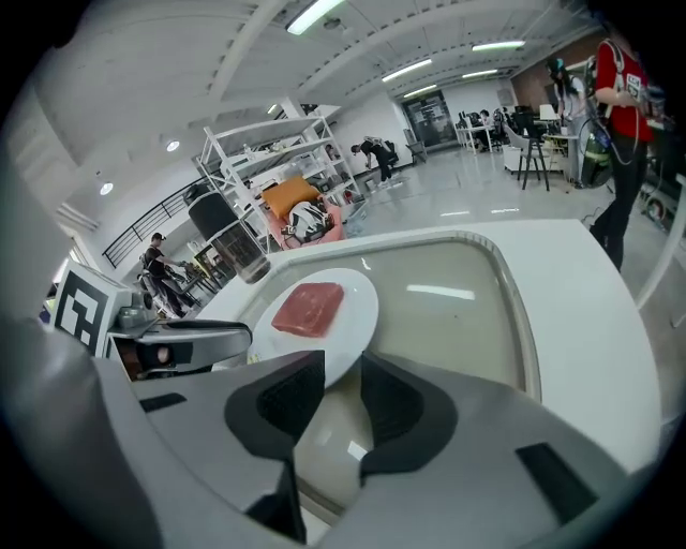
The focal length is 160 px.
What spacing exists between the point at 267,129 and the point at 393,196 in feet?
7.780

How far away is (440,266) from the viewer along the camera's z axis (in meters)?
0.147

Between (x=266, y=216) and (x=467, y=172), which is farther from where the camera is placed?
(x=467, y=172)

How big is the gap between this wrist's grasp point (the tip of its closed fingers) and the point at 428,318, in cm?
7.4

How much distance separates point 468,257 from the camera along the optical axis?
0.447 feet

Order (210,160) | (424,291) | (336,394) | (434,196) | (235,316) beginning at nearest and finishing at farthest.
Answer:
(336,394), (424,291), (235,316), (210,160), (434,196)

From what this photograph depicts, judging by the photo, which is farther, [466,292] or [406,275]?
[406,275]

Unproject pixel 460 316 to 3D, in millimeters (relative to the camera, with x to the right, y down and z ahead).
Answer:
(85, 34, 102)

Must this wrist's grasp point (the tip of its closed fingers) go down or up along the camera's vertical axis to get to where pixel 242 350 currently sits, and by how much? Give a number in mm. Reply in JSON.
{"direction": "down", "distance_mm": 25}

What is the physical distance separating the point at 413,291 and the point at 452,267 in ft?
0.151

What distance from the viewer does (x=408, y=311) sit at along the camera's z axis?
128 mm

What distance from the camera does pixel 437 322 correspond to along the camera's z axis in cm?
10.8

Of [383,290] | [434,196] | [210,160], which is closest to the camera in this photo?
[383,290]

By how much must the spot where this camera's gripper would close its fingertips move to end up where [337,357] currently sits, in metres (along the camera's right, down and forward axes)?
(0.002, 0.015, 0.012)

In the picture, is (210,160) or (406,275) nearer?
(406,275)

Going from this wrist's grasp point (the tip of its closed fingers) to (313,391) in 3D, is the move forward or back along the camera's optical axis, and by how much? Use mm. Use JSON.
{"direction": "back", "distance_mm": 22}

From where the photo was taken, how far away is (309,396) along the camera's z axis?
80mm

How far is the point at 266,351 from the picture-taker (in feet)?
0.473

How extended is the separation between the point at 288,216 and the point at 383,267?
1558mm

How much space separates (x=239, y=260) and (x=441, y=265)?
37.4 cm

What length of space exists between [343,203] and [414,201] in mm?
1349

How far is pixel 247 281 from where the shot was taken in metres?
0.358

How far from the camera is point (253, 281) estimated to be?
355 mm

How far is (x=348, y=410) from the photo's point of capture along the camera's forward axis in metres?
0.088

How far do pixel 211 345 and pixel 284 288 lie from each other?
0.152m

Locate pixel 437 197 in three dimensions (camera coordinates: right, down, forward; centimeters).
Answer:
(138.5, -108.1, 208.1)

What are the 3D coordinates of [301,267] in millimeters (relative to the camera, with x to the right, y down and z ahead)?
(-77, -7, 291)
